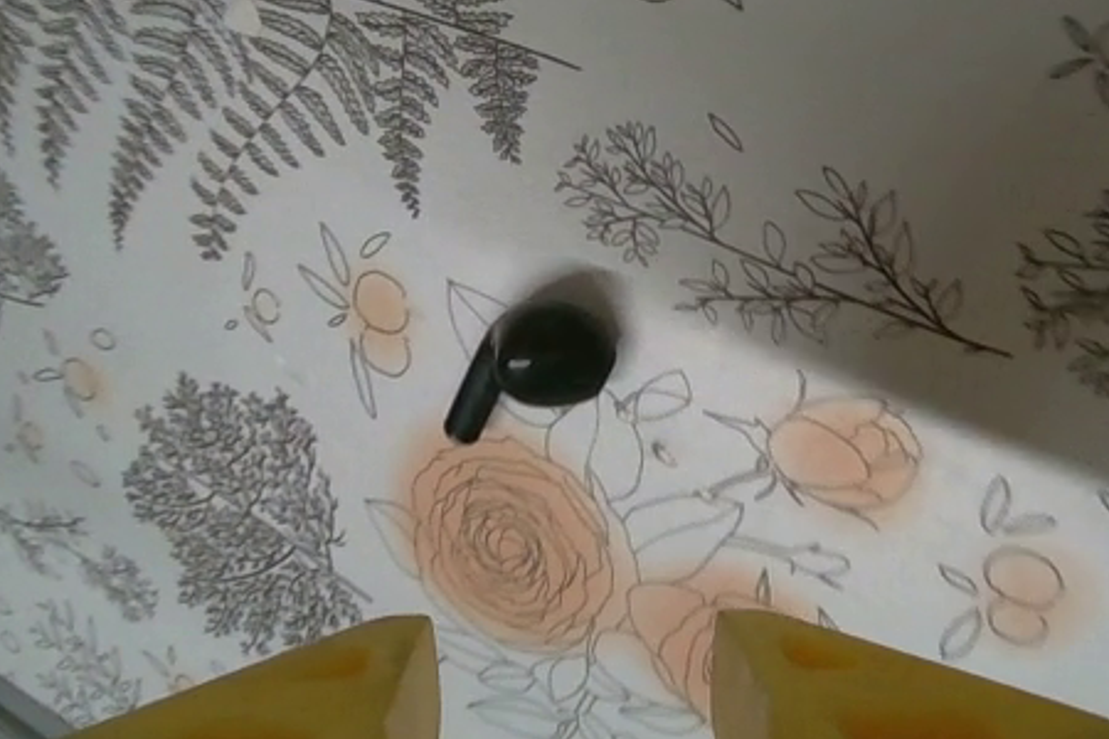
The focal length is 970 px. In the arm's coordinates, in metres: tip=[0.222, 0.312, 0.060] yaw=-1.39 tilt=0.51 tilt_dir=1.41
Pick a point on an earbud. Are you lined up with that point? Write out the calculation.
Earbud: pixel (548, 353)
Spot straight below the gripper: (727, 468)
Error right in the picture ~ -0.022 m
Error up in the picture ~ 0.016 m
Picture right, in the arm's axes = (cos(yaw), sin(yaw)) = (cos(-1.39), sin(-1.39)) = (0.180, -0.984)
Picture up, in the arm's axes = (-sin(yaw), cos(yaw)) = (0.984, 0.180)
Move = error right * picture right + error up * picture up = -0.022 * (0.180, -0.984) + 0.016 * (0.984, 0.180) = (0.012, 0.025) m
Target = tip + move = (0.222, 0.312) + (0.012, 0.025) = (0.234, 0.337) m
Length of the move = sqrt(0.012**2 + 0.025**2) = 0.028 m
Lined up (within 0.02 m)? 0.028 >= 0.02, so no
